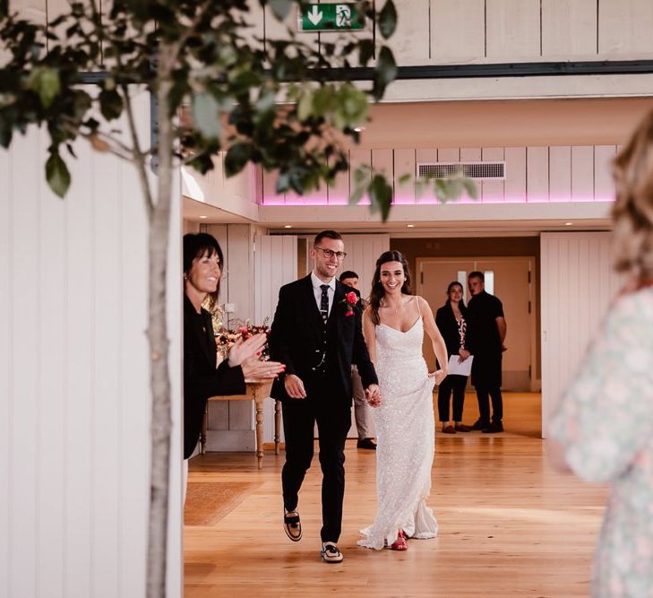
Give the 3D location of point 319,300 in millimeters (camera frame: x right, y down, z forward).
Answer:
(-40, 10, 5184)

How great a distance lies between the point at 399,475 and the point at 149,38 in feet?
13.0

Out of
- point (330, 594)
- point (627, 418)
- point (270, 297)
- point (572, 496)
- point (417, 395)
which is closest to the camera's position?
point (627, 418)

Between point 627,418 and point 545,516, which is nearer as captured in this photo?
point 627,418

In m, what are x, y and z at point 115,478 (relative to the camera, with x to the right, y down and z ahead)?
(-0.83, 0.70, 3.63)

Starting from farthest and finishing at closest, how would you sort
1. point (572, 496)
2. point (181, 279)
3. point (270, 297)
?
point (270, 297) > point (572, 496) > point (181, 279)

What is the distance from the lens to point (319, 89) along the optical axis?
163cm

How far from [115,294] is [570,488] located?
15.2ft

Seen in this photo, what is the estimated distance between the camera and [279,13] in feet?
5.29

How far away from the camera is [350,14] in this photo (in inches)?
134

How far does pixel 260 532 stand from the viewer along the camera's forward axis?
576cm

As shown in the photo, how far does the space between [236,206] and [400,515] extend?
4.17 m

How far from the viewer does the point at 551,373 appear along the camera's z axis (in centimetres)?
1035

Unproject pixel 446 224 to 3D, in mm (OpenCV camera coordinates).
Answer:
(1354, -838, 10430)

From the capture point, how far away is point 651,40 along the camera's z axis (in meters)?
3.60

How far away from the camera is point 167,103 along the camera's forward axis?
1.58 meters

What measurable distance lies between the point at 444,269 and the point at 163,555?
14.2 meters

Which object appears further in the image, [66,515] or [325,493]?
[325,493]

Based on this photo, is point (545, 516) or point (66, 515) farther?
point (545, 516)

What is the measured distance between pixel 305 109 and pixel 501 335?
9.25 m

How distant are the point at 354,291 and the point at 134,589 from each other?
217 cm

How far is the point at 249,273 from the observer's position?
9609 millimetres

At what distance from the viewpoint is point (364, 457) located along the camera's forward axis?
8.71 metres
